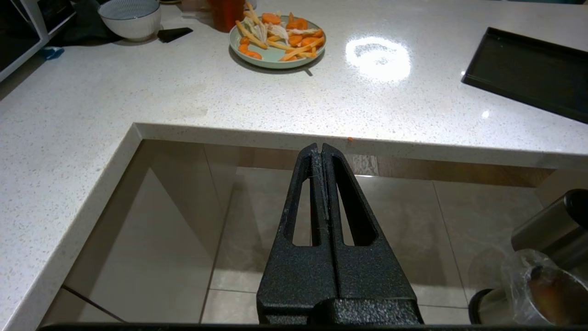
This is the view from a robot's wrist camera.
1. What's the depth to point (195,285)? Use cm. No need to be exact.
91
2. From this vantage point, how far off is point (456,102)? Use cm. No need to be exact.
53
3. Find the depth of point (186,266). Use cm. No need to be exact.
81
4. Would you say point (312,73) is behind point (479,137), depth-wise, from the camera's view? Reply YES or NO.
YES
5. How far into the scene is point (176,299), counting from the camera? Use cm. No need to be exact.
76
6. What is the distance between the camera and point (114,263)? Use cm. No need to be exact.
47
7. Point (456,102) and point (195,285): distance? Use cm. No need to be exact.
85
